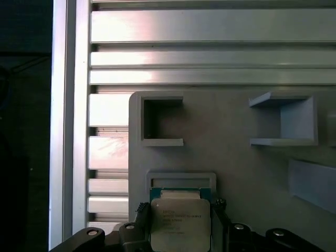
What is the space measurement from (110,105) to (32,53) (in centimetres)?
91.3

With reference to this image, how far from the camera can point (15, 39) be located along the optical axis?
105.7 cm

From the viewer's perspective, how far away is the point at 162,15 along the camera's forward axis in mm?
194

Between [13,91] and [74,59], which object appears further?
[13,91]

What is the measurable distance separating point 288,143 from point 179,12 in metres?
0.15

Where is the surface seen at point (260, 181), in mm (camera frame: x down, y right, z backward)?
(47, 82, -182)

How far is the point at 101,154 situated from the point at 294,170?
17.1cm

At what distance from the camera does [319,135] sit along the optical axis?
18.1 centimetres

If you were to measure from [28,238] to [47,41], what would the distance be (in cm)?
100.0

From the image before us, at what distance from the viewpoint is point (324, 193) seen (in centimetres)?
14.1

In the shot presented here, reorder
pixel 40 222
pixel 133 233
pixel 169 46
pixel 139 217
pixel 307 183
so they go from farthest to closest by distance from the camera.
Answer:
pixel 40 222, pixel 169 46, pixel 307 183, pixel 139 217, pixel 133 233

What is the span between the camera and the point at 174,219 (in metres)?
0.14

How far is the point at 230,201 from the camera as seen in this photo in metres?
0.18

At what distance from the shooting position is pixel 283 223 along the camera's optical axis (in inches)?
7.10

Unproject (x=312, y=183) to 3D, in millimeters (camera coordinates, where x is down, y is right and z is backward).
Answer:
(41, 108, -153)

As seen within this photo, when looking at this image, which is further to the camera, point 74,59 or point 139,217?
point 74,59

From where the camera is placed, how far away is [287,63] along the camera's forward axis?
190 mm

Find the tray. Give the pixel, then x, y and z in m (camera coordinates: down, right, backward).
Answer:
[236,163], at (0.031, 0.061, -0.183)

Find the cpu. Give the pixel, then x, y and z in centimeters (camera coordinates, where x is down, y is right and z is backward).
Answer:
(179, 227), at (6.8, 0.9, -14.3)
